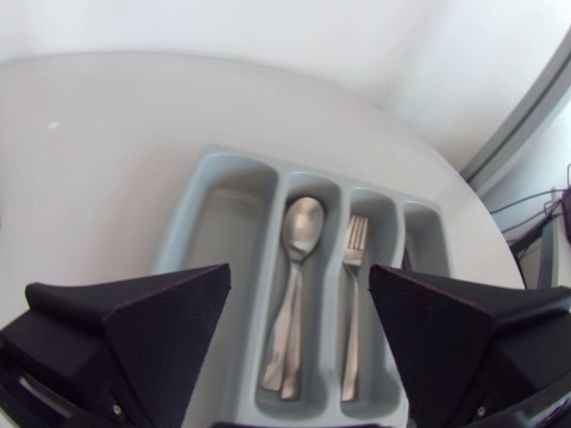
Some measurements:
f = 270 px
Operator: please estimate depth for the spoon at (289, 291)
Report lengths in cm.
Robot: Roughly 25.0 cm from the viewpoint.
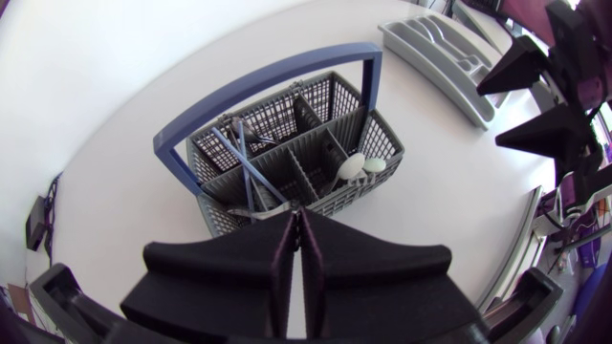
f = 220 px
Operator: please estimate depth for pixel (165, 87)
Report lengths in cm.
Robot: Roughly 48.7 cm from the viewpoint.
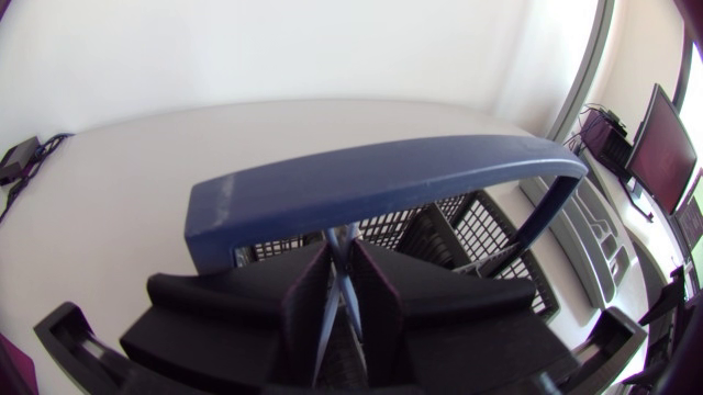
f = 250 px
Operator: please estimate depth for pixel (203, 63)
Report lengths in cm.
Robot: Roughly 43.2 cm from the viewpoint.
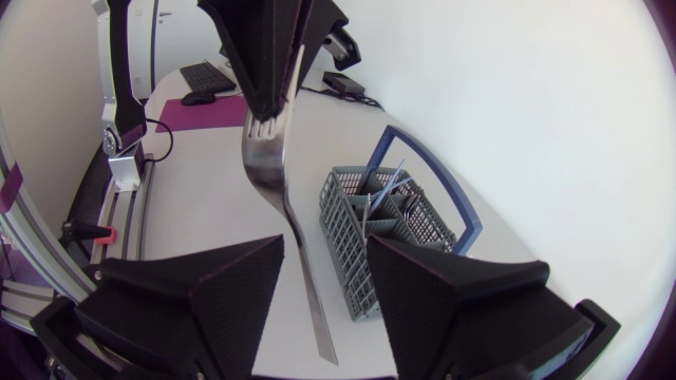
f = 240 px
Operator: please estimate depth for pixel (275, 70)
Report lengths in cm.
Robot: Roughly 7.4 cm from the viewpoint.
